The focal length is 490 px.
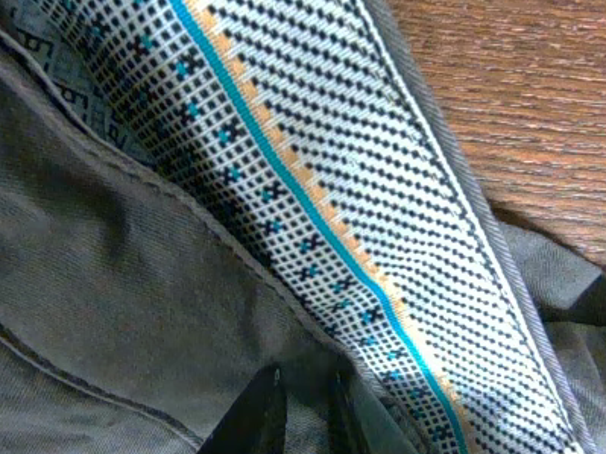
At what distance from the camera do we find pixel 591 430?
10.4 centimetres

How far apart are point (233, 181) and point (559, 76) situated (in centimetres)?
6.7

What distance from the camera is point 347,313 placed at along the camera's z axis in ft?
0.321

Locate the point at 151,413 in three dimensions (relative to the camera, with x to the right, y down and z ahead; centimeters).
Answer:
(-3.4, 4.1, 11.0)

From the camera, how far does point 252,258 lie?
9.8 cm

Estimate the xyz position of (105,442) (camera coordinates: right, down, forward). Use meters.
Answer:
(-0.045, 0.049, 0.114)

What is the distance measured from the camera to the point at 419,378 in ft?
0.330

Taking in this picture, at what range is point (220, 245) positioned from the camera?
0.099 m

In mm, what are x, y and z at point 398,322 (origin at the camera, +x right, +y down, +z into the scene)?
(19, 19, 97)

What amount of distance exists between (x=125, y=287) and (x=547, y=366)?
8.6 centimetres

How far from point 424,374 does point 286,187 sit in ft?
0.155

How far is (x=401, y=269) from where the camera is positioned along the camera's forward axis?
92mm

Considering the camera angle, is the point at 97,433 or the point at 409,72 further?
the point at 97,433

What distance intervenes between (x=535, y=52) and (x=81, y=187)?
93mm

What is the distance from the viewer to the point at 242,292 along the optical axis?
0.101 metres

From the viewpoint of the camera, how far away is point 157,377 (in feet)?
0.352

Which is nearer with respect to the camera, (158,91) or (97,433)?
(158,91)

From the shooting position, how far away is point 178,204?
0.097 m

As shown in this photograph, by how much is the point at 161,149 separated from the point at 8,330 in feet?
0.175

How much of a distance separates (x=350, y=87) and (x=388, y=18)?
1.2cm
